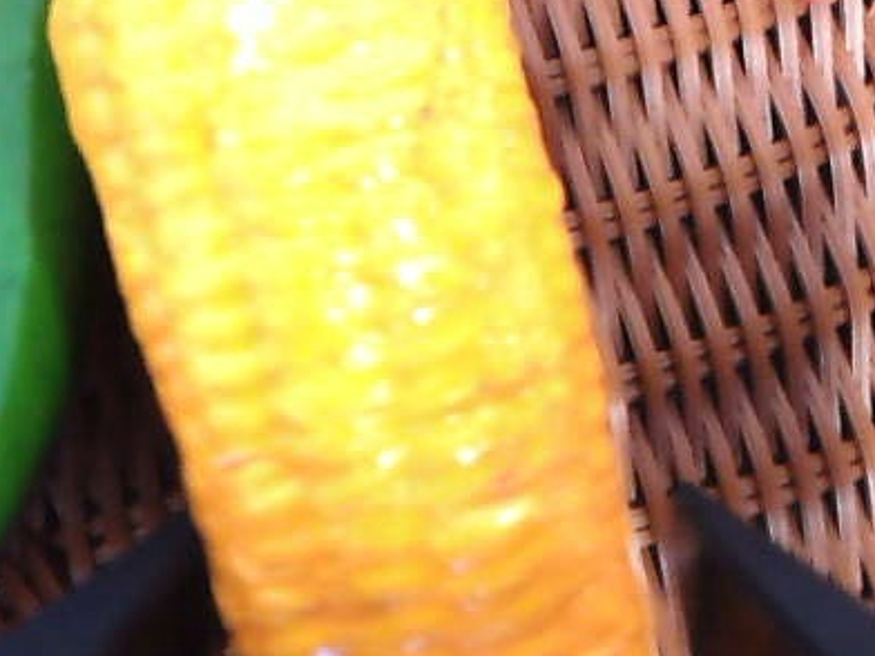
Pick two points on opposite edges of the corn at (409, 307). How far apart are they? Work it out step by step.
Physical span ~ 4.5 cm
Edge pixels: (154, 383), (575, 259)
Span in the image = sqrt((575 - 154)**2 + (383 - 259)**2) = 439 px
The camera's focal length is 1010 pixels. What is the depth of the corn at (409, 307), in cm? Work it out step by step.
Distance = focal length * physical span / span in the image = 1010 * 4.5 / 439 = 10.4 cm
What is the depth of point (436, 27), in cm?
9.7
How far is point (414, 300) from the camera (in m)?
0.10
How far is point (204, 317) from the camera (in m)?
0.10
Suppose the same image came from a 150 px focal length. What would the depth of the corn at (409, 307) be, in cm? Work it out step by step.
Distance = focal length * physical span / span in the image = 150 * 4.5 / 439 = 1.5 cm
